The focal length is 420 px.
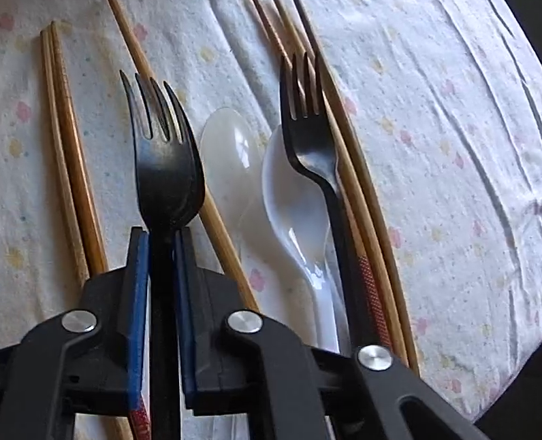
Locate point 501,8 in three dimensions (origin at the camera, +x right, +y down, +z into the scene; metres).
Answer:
(0.219, -0.166, 0.299)

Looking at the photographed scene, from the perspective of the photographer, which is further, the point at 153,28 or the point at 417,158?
the point at 417,158

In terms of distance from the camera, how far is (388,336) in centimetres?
19.4

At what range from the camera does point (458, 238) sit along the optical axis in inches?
8.97

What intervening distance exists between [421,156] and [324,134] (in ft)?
0.249

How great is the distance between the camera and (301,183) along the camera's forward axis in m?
0.189

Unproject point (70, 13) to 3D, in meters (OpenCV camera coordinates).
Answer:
(-0.094, -0.099, 0.167)

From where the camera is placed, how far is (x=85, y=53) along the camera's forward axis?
0.168m

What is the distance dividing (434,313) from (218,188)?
136 mm

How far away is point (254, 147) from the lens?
191 millimetres

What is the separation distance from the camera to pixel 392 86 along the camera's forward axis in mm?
229

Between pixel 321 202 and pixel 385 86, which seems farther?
pixel 385 86

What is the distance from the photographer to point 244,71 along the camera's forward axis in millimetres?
196

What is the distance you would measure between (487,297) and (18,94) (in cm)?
27.8

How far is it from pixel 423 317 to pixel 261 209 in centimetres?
10.8

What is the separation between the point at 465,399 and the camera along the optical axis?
0.215 meters

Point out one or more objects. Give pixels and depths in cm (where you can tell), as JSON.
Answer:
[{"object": "clear spoon", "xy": [227, 143]}, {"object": "black fork", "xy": [164, 163], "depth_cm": 12.2}]

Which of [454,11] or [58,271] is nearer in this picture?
[58,271]
